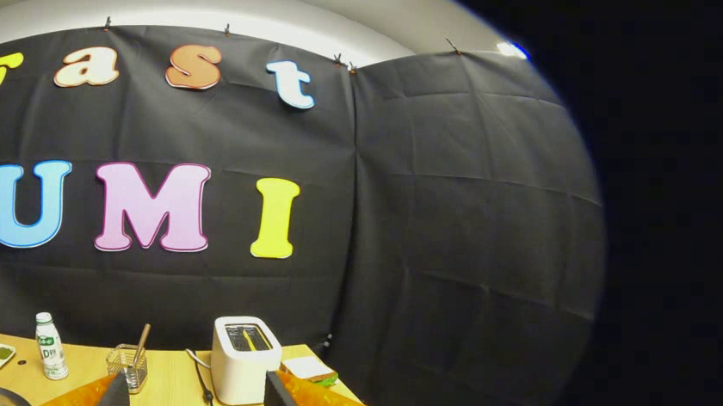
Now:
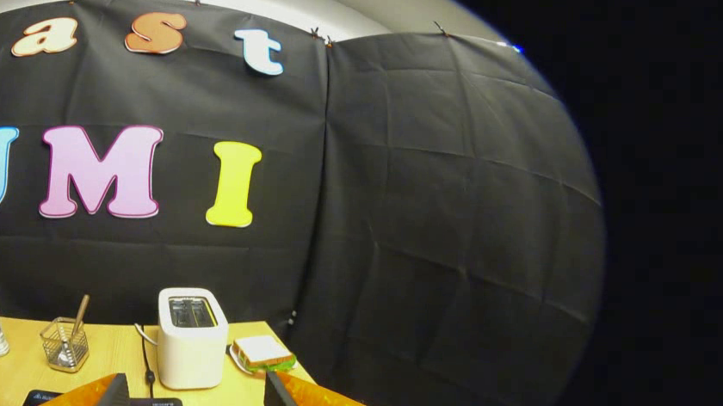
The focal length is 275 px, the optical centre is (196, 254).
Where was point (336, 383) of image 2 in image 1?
[373, 398]
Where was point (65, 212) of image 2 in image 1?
[120, 246]
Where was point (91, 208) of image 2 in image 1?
[145, 243]
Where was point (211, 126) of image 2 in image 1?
[252, 162]
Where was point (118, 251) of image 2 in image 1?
[171, 282]
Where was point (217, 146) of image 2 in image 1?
[259, 183]
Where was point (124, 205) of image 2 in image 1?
[176, 240]
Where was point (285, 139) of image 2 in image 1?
[319, 173]
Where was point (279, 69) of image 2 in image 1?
[310, 102]
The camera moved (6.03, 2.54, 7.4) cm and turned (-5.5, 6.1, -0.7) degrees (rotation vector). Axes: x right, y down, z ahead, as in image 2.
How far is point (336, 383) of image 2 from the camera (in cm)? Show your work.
In image 1: (373, 398)
Lens distortion: too large to triangulate
Depth ≈ 85.3 cm
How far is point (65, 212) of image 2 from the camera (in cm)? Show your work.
In image 1: (120, 246)
Lens distortion: too large to triangulate
Depth ≈ 76.7 cm
